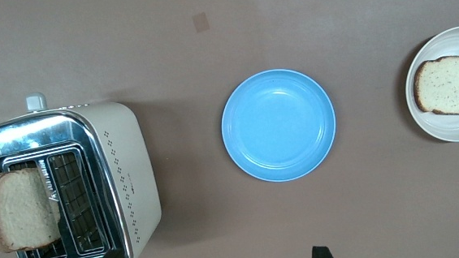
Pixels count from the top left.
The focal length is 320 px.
(1) Suppose the toaster gets nudged to the right in the picture; would it end up more centred?
Solution: Yes.
(2) Would pushing the toaster toward the gripper mean moving it leftward in the camera's view?
Solution: No.
